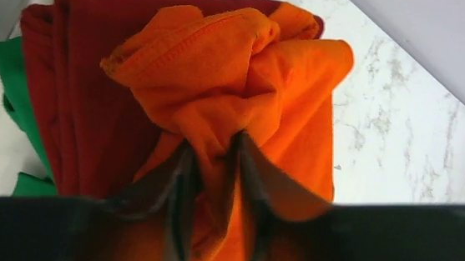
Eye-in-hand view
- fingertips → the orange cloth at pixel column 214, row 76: 0.033 meters.
